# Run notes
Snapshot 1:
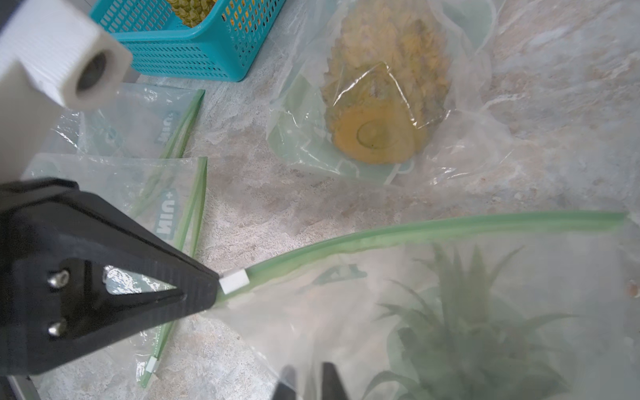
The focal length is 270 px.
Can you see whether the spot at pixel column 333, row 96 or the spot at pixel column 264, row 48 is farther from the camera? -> spot at pixel column 264, row 48
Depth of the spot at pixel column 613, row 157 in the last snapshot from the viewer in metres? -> 0.238
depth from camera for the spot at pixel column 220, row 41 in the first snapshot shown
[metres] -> 0.371
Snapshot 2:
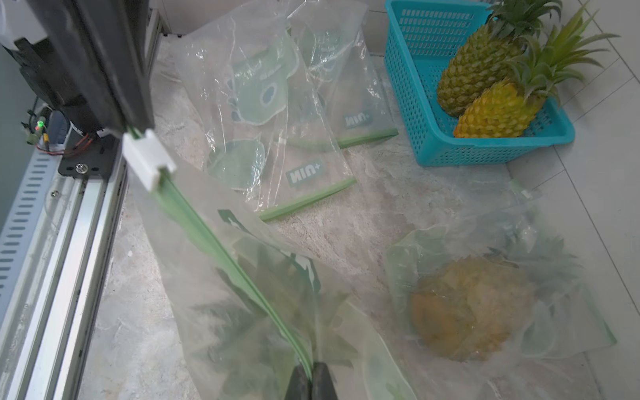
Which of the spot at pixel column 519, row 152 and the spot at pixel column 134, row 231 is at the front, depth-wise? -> spot at pixel column 134, row 231
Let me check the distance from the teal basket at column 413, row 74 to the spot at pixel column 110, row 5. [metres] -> 0.504
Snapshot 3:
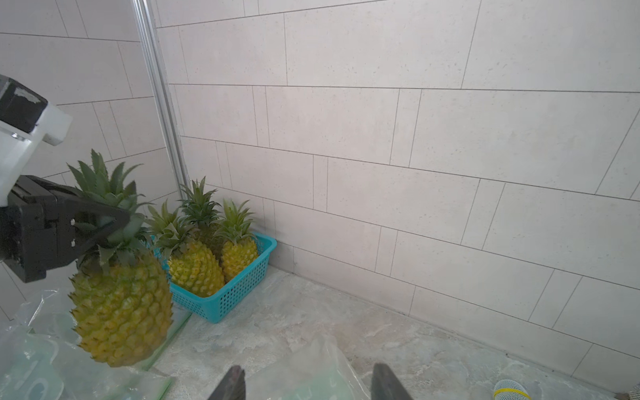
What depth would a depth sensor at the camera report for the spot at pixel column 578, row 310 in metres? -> 0.489
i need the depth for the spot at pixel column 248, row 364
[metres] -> 0.515
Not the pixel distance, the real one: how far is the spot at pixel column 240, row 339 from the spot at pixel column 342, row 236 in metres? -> 0.318
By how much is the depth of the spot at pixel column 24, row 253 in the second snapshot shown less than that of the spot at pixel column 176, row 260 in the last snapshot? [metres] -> 0.218
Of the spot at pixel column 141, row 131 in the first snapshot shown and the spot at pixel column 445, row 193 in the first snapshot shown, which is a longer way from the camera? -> spot at pixel column 141, row 131 in the first snapshot shown
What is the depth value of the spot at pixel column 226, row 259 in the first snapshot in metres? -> 0.320
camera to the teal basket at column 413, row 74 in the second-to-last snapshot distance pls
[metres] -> 0.506
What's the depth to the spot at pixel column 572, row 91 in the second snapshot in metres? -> 0.452
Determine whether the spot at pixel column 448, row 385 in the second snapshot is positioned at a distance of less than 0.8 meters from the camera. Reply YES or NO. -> YES
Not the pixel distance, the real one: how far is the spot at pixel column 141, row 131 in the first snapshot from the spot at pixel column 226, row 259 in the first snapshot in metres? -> 0.286
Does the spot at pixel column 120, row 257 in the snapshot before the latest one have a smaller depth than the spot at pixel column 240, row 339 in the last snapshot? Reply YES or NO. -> YES
